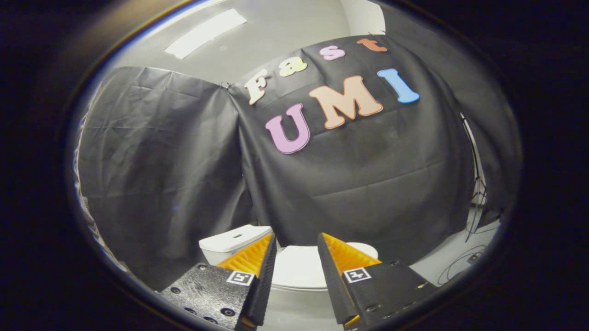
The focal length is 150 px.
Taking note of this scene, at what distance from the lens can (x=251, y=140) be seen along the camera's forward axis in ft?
3.35

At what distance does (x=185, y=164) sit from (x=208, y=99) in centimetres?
77.2

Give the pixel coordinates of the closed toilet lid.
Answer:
(299, 271)

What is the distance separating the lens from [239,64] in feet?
3.69

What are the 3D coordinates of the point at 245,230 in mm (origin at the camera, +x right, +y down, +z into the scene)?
(-276, 363, 664)

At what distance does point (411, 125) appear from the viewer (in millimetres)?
574

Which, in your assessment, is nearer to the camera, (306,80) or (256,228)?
(256,228)

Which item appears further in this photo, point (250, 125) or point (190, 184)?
point (250, 125)

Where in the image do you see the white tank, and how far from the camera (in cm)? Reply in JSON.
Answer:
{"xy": [232, 242], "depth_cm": 47.3}

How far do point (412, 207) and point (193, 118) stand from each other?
147.9 centimetres

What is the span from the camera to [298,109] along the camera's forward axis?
877 millimetres

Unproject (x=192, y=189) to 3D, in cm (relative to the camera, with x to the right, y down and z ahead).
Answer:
(-54.9, 12.6, 61.5)

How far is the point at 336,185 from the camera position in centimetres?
74.6

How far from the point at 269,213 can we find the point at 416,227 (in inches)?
34.89

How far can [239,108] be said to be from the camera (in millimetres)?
1107

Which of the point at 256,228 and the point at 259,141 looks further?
the point at 259,141

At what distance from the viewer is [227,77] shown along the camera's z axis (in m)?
1.25

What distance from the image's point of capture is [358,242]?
661 millimetres

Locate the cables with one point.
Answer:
[462,266]

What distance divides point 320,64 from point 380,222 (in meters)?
1.25
